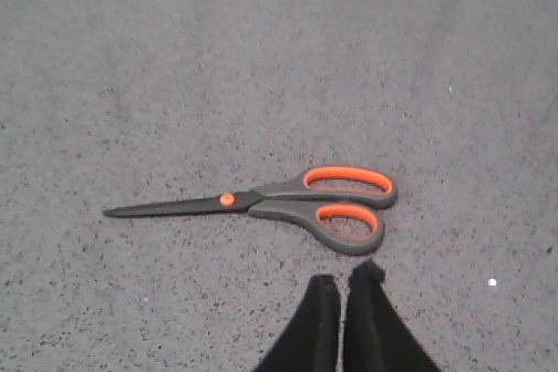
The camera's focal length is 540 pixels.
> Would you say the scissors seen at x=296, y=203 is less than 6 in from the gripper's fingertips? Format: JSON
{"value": false}
